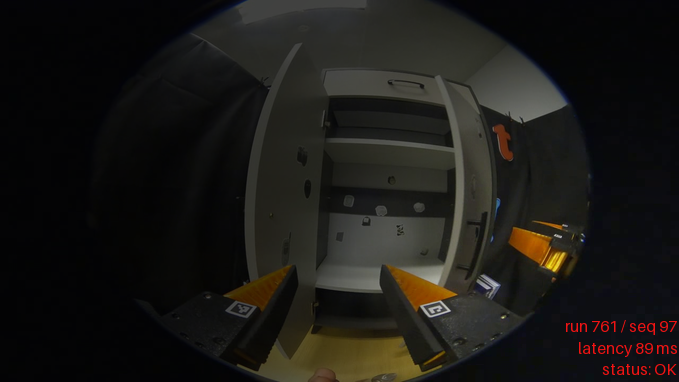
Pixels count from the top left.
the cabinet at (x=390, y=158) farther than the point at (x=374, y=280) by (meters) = 0.11
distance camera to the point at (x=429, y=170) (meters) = 0.62
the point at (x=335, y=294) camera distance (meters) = 0.56
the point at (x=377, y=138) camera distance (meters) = 0.67
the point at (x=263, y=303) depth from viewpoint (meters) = 0.08
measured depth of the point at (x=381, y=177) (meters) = 0.65
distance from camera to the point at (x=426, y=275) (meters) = 0.46
